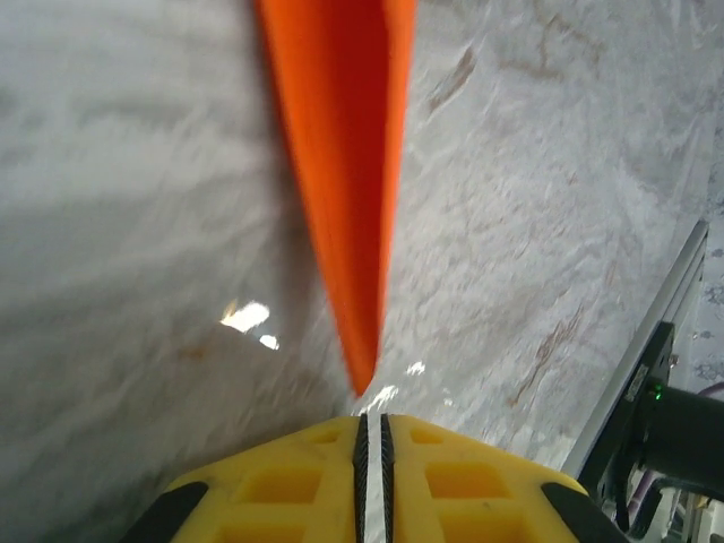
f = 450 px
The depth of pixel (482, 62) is 11.6 cm.
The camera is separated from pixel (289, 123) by 7.3 cm.
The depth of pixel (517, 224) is 14.5 cm.
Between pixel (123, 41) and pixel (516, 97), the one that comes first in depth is pixel (123, 41).
